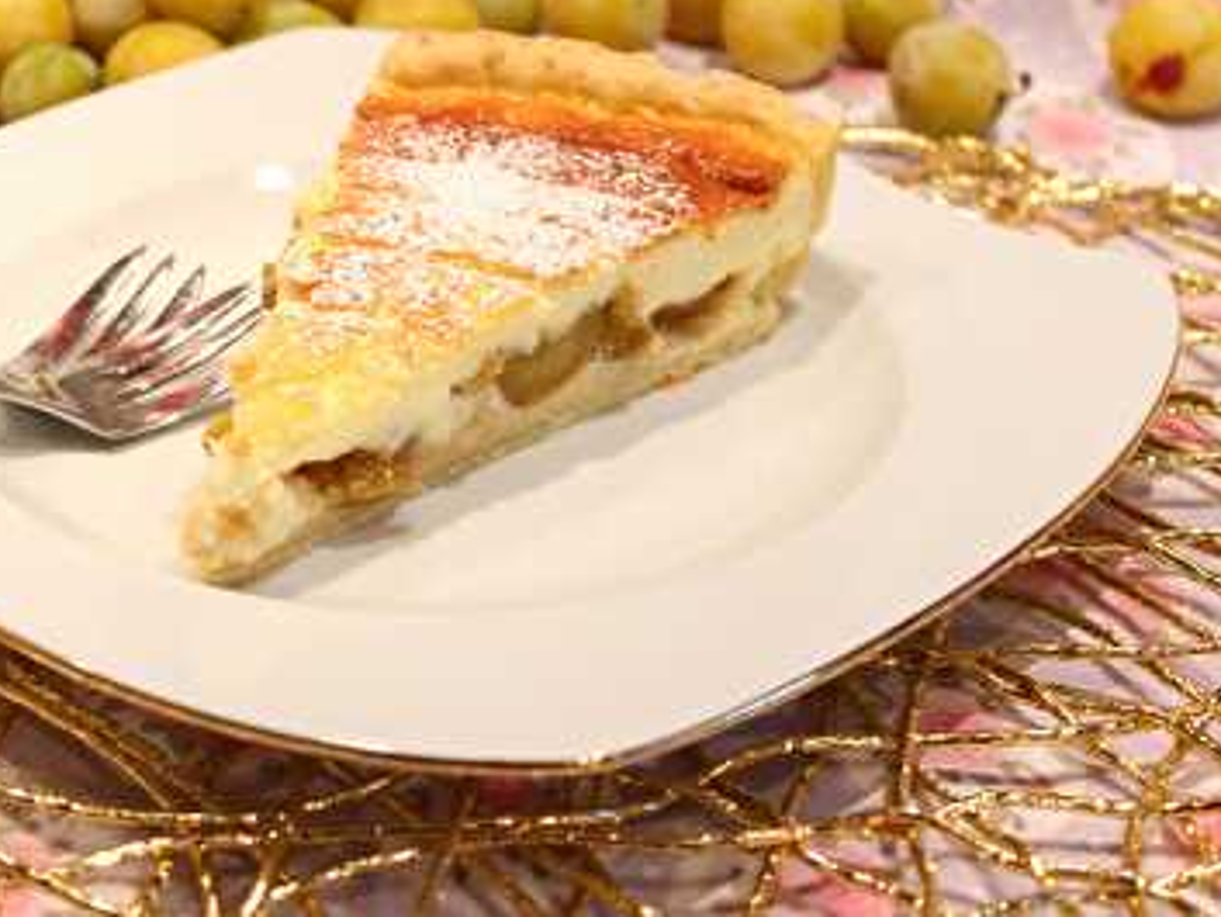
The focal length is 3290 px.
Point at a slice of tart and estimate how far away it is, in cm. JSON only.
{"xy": [499, 278], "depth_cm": 51.0}
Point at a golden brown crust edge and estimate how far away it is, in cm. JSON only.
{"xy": [613, 88], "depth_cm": 55.7}
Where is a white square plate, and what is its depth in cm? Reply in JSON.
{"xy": [506, 551], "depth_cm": 48.6}
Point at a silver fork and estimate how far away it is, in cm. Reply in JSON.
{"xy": [53, 375], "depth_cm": 50.5}
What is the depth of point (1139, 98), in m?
0.66
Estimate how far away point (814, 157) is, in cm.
54.2
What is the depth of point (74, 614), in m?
0.44
